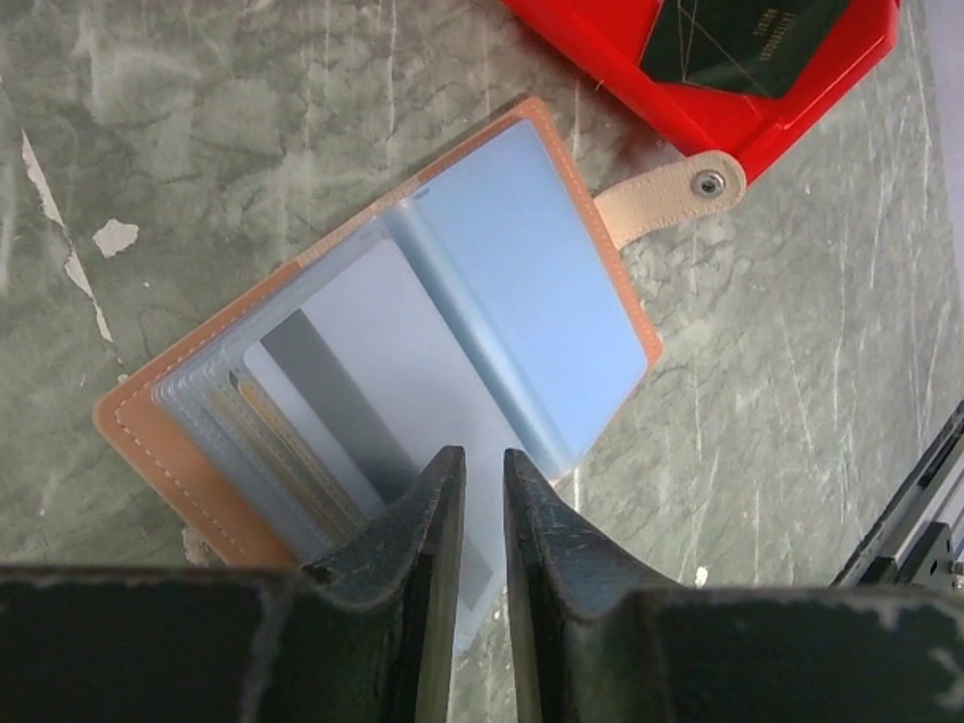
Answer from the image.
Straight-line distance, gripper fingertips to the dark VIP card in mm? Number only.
151

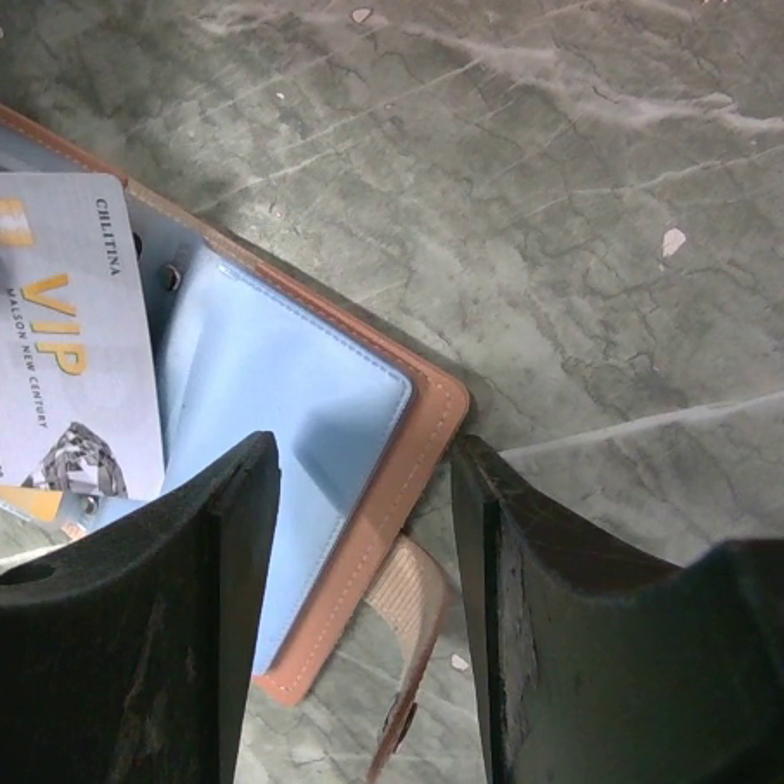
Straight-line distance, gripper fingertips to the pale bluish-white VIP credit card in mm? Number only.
85

